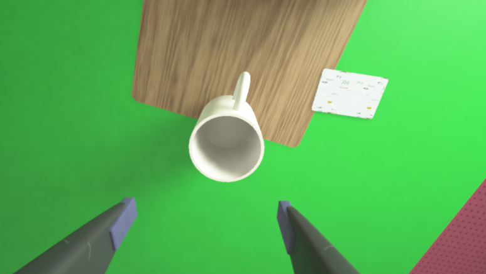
Lining up the fingers on the card means moving them 17.0 cm right and 2.9 cm up.
Lining up the fingers on the point at (380, 225) means moving them 27.2 cm right and 19.3 cm down.
Lining up the fingers on the point at (115, 19) means moving them 12.4 cm left and 11.4 cm up.
